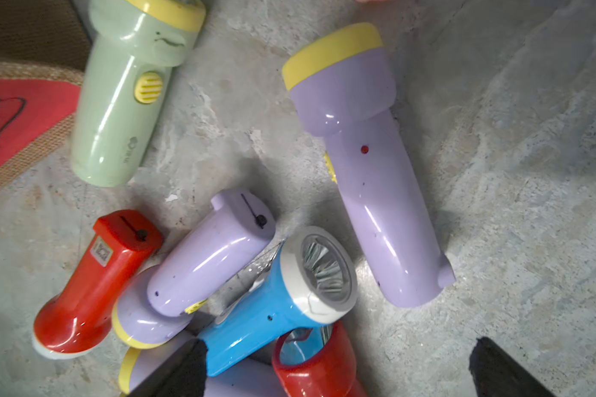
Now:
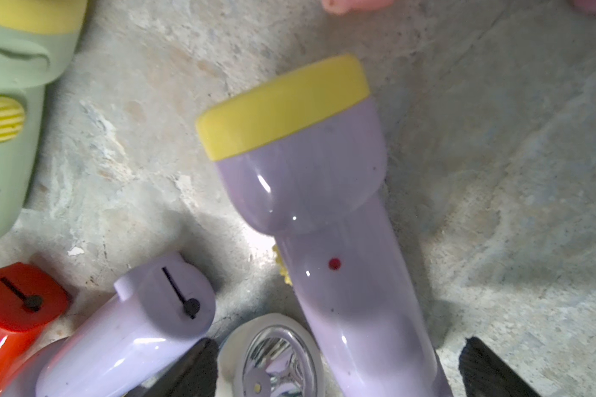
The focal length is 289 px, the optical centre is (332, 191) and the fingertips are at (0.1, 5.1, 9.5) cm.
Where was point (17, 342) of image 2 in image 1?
[131, 261]
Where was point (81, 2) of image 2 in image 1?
[203, 14]
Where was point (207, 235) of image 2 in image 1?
[270, 174]
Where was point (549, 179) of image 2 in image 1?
[510, 107]
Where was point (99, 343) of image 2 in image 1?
[200, 240]
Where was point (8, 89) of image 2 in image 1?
[159, 67]
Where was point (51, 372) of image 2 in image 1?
[159, 274]
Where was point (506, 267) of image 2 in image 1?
[488, 178]
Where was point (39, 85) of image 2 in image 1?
[171, 68]
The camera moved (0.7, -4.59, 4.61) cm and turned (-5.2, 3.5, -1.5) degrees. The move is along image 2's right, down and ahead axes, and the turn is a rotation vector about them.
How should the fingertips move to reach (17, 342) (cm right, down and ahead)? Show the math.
Match in image 1: (131, 261)
Lens distortion: small
Without the rotation = (131, 261) rotated by (5.2, -3.5, 1.5) degrees = (106, 231)
Shift in y = 231 - 342 = -111 px
Pixels from centre = 231 - 191 = 40 px
Depth = (focal length · move down - pixels from centre · move ahead) / shift = (289 · (-4.59) - 40 · 4.61) / (-111) = (-1326.51 - 184.4) / (-111) = -1510.91 / (-111) = 13.6 cm
Right of the camera ≈ -14.9 cm
Down from the camera ≈ 6.7 cm
From the fingertips = (right, down, depth) - fingertips = (-14.9, 6.7, 13.6) - (0.1, 5.1, 9.5) = (-15.0, 1.6, 4.1) cm
Between the fingers? no
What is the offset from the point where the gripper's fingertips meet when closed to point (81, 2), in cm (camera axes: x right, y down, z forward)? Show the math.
Match in image 1: (203, 14)
Lens distortion: small
Without the rotation = (203, 14) rotated by (5.2, -3.5, 1.5) degrees = (177, -35)
Shift in x = 177 - 81 = 96 px
Pixels from centre = 177 - 332 = -155 px
Depth = (focal length · move right - pixels from centre · move ahead) / shift = (289 · 0.7 - (-155) · 4.61) / 96 = (202.3 - (-714.55)) / 96 = 916.85 / 96 = 9.6 cm
Right of the camera ≈ -8.4 cm
Down from the camera ≈ -5.8 cm
From the fingertips = (right, down, depth) - fingertips = (-8.4, -5.8, 9.6) - (0.1, 5.1, 9.5) = (-8.5, -10.9, 0.1) cm
Between the fingers? no
